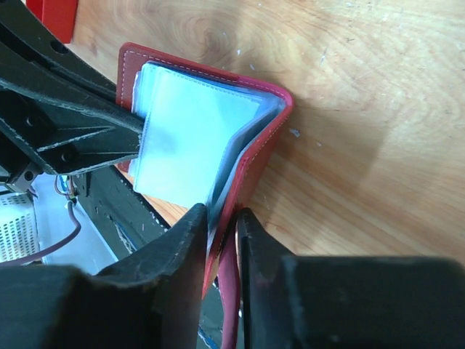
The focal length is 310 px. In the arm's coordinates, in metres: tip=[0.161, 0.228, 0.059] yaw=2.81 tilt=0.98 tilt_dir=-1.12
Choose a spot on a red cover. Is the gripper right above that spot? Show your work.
Red cover: at (136, 54)
Spot straight below the gripper: (283, 189)
Gap right in the picture ≈ -0.035 m
Gap up in the picture ≈ 0.072 m
Picture right, in the arm's axes = (cos(yaw), sin(yaw)) = (cos(2.81), sin(2.81)) = (-0.946, 0.326)
Picture up, in the arm's axes = (-sin(yaw), cos(yaw)) = (-0.326, -0.946)
Move = gap right · picture right + gap up · picture up = -0.035 · (-0.946, 0.326) + 0.072 · (-0.326, -0.946) = (0.010, -0.080) m
New position = tip + move = (0.161, 0.228) + (0.010, -0.080) = (0.171, 0.148) m
Distance to move = √(0.010² + (-0.080)²) = 0.081 m
Lined up (within 0.02 m)? 0.081 ≥ 0.02, so no
